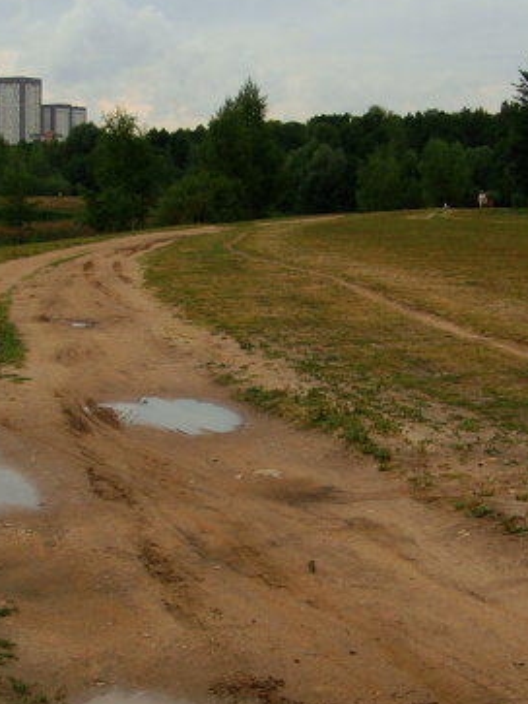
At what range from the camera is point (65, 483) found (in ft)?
33.7

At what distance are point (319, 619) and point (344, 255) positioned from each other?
29.2 meters

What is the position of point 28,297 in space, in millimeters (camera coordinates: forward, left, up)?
(24397, 4660, 1069)

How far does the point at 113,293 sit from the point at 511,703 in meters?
19.6

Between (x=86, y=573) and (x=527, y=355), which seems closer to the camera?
(x=86, y=573)

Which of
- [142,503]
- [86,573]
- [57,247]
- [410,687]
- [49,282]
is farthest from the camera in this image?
[57,247]

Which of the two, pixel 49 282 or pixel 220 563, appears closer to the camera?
pixel 220 563

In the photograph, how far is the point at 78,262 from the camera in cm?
3331

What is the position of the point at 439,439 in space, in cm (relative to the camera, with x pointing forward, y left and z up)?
(1132, -163, -81)

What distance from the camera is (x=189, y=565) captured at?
8.16 metres

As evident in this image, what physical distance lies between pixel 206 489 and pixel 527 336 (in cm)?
913

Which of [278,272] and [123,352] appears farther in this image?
[278,272]

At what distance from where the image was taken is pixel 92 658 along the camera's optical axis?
662 centimetres

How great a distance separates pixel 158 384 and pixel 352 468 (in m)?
4.87

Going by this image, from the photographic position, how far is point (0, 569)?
803 centimetres

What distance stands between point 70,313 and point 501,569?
49.0 ft

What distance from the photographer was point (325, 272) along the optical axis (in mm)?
29922

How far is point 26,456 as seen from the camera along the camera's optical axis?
1124 centimetres

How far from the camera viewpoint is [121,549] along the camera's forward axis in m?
8.50

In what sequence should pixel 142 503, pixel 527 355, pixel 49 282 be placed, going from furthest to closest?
pixel 49 282, pixel 527 355, pixel 142 503

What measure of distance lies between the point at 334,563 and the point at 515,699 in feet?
7.55

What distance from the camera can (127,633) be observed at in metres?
6.99

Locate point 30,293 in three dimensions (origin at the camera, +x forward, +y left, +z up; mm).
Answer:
(25154, 4764, 1181)
